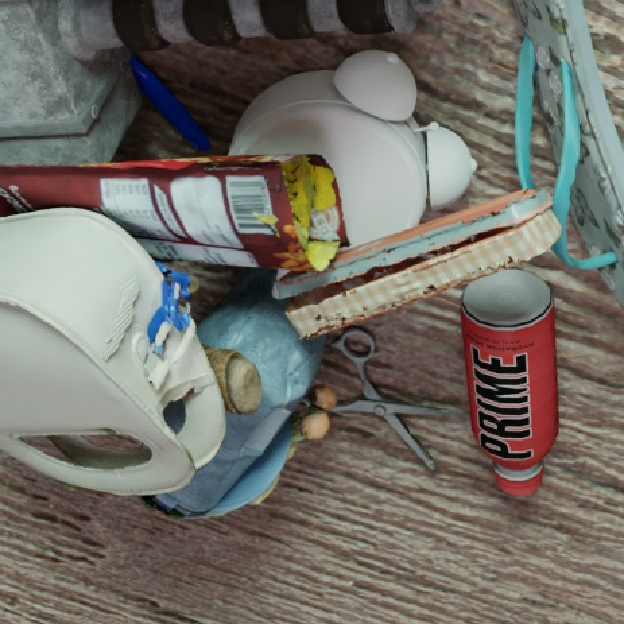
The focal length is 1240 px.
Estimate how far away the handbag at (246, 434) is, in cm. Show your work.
Edge pixels: (265, 271), (194, 517)
Physical size ≈ 18.0 cm
Apparent size = sqrt((265 - 194)^2 + (517 - 271)^2) = 256 px
Depth = focal length * physical size / apparent size = 1240 * 18.0 / 256 = 87.2 cm
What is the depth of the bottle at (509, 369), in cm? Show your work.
Edge pixels: (503, 270), (522, 495)
Physical size ≈ 15.7 cm
Apparent size = sqrt((522 - 503)^2 + (495 - 270)^2) = 226 px
Depth = focal length * physical size / apparent size = 1240 * 15.7 / 226 = 86.1 cm
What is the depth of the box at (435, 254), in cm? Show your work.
Edge pixels: (284, 310), (552, 212)
Physical size ≈ 16.6 cm
Apparent size = sqrt((552 - 284)^2 + (310 - 212)^2) = 285 px
Depth = focal length * physical size / apparent size = 1240 * 16.6 / 285 = 72.2 cm
